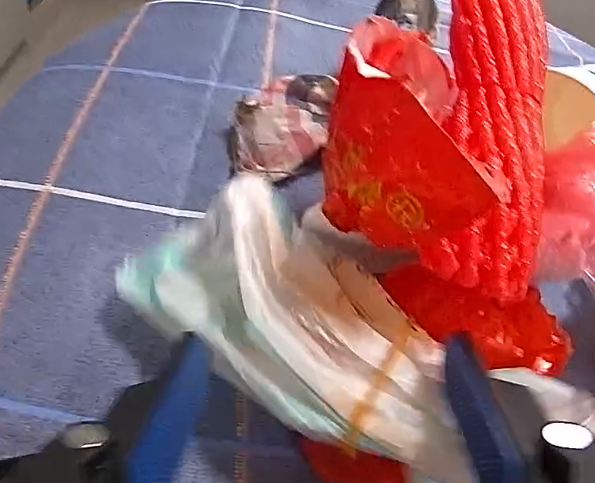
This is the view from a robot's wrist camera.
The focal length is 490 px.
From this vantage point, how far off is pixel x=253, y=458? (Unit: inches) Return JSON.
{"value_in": 5.4}
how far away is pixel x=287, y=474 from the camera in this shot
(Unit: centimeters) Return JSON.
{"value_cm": 13.7}
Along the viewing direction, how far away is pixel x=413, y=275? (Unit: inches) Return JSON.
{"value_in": 5.3}
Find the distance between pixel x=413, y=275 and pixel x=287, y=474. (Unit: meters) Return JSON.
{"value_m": 0.071}
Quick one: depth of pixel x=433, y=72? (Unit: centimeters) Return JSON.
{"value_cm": 12.4}
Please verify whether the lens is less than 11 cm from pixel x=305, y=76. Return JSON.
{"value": false}
